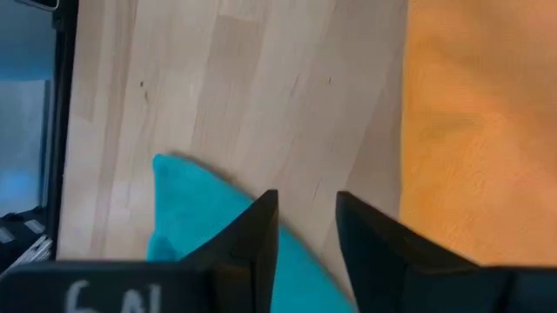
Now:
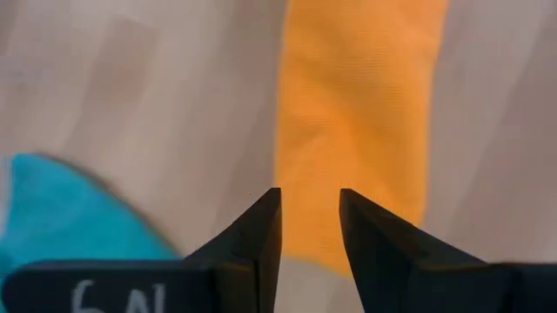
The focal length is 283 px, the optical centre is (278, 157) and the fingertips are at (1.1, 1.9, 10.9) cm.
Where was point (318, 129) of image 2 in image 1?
[462, 117]
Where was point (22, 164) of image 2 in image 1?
[160, 162]
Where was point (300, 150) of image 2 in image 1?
[440, 142]
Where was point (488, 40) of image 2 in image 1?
out of view
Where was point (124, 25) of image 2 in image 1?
[230, 21]
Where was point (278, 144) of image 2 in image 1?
[404, 136]
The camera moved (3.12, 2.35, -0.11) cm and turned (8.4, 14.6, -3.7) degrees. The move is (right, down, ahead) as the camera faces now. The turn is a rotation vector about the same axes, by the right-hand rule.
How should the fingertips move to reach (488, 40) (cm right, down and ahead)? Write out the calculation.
Same point in image 1: out of view, so can't triangulate
Estimated depth ≈ 16.9 cm
Right of the camera ≈ 12.7 cm
Down from the camera ≈ -7.1 cm
Offset = (right, down, depth) - fingertips = (12.7, -7.1, 16.9) - (1.1, 1.9, 10.9) = (11.6, -9.0, 6.0) cm
Between the fingers? no
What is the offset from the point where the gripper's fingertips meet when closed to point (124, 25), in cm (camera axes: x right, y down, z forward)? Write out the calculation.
Same point in image 1: (230, 21)
Lens distortion: small
With the camera's turn undone = (230, 21) rotated by (-8.4, -14.6, 3.7) degrees = (164, 56)
Disparity in x = 164 - 124 = 40 px
Pixels from centre = 164 - 278 = -114 px
Depth = (focal length · move right - pixels from centre · move ahead) / disparity = (283 · 3.12 - (-114) · (-0.11)) / 40 = (882.96 - 12.54) / 40 = 870.42 / 40 = 21.8 cm
Right of the camera ≈ -12.1 cm
Down from the camera ≈ -10.3 cm
Offset = (right, down, depth) - fingertips = (-12.1, -10.3, 21.8) - (1.1, 1.9, 10.9) = (-13.2, -12.2, 10.9) cm
Between the fingers? no
